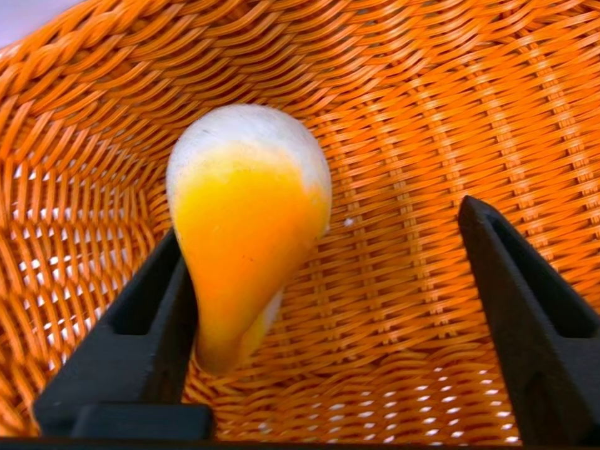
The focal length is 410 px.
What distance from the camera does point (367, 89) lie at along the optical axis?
0.651 ft

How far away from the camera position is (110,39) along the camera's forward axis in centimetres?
15.6

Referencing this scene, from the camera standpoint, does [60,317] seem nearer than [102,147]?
Yes

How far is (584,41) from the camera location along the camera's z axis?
0.18 metres

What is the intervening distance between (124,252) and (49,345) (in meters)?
0.06

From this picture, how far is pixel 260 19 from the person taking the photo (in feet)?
0.55

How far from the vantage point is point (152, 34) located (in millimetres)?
161

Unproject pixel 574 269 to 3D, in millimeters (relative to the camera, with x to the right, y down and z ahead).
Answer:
(120, 20, 176)

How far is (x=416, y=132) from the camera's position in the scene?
7.64 inches

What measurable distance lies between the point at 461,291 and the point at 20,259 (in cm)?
19.4

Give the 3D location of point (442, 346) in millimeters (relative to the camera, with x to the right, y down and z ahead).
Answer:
(66, 57, 188)

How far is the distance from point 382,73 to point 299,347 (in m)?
0.14

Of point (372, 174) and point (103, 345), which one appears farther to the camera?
point (372, 174)

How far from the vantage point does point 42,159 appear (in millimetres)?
181

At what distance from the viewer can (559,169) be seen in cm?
17.8

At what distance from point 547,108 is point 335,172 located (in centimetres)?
9.9

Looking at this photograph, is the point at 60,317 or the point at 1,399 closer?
the point at 1,399

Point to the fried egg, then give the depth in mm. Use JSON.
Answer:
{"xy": [249, 219], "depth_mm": 90}
